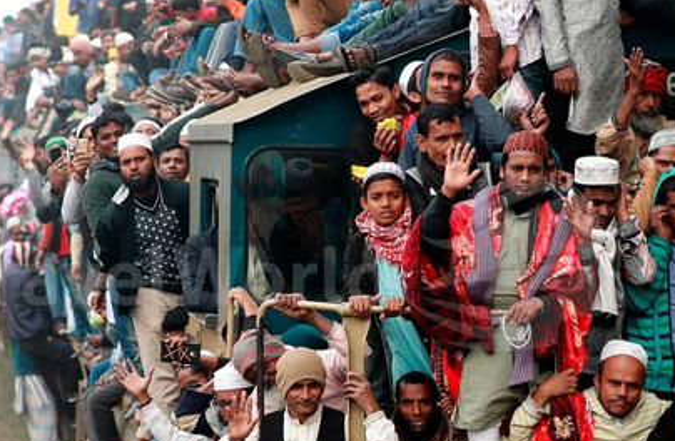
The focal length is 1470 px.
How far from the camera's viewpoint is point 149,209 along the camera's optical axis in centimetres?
966

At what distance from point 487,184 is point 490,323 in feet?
2.68

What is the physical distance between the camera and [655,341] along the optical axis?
619 cm

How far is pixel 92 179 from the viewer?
34.0 feet

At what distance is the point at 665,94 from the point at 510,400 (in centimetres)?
237

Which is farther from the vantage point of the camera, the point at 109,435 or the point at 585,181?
the point at 109,435

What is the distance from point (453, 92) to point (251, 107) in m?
1.39

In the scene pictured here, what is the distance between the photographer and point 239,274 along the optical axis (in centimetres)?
766

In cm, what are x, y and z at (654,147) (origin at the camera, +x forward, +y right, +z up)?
(681, 145, 33)

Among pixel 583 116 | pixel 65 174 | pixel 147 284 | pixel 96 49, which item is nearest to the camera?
pixel 583 116

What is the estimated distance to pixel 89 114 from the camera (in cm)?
1565

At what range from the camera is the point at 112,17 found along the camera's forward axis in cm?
1988

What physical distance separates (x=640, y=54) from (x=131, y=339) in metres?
4.52

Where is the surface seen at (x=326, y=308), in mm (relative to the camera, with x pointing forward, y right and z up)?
(5763, -43, -345)

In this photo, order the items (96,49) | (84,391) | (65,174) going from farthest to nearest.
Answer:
(96,49) > (84,391) > (65,174)

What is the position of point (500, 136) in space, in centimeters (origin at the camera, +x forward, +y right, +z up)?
(703, 77, 40)

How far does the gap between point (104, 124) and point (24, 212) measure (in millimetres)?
6290

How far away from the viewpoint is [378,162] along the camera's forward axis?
6803 millimetres

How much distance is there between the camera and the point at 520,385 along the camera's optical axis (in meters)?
5.95

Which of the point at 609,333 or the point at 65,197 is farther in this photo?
the point at 65,197

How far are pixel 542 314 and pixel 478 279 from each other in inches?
11.6

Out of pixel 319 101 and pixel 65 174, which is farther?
pixel 65 174

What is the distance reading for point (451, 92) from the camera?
7.12 meters
